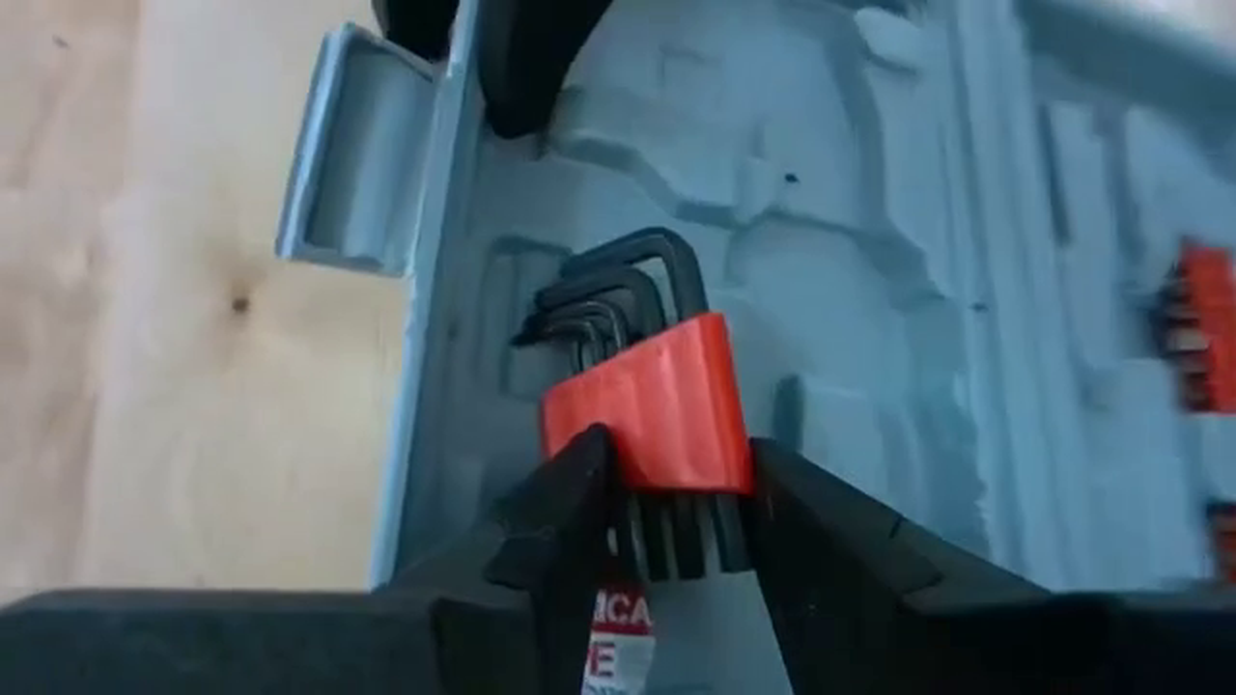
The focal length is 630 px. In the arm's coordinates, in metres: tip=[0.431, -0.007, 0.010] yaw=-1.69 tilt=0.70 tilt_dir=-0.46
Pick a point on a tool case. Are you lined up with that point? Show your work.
Tool case: at (871, 251)
Where the gripper would land, going straight down: (681, 463)
Offset right in the image ~ 0.060 m
Offset up in the image ~ 0.057 m
Image right, in the arm's axes = (cos(yaw), sin(yaw)) = (cos(-1.69), sin(-1.69)) = (-0.119, -0.993)
Image up, in the arm's axes = (-sin(yaw), cos(yaw)) = (0.993, -0.119)
Move = offset right * image right + offset up * image up = 0.060 * (-0.119, -0.993) + 0.057 * (0.993, -0.119) = (0.049, -0.066) m
Target = tip + move = (0.431, -0.007) + (0.049, -0.066) = (0.480, -0.073) m
Length of the move = sqrt(0.049**2 + (-0.066)**2) = 0.082 m
Lined up (within 0.02 m)? 0.082 >= 0.02, so no
